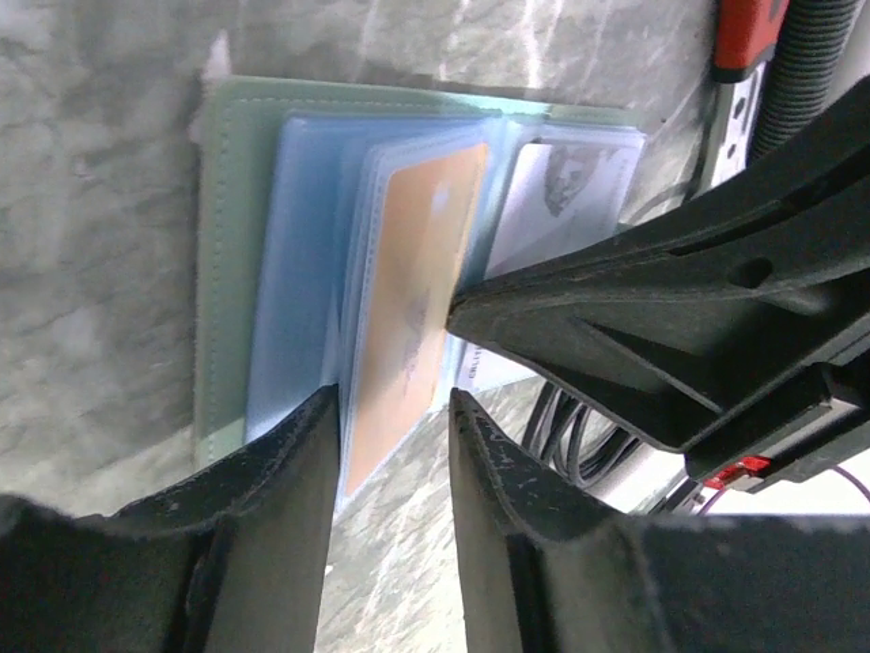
The horizontal offset in the image from the tool tip to the thin credit card at pixel (434, 189) is 10 mm to the right.
The axial distance from the jaws to the thin credit card at pixel (434, 189) is 35 mm.
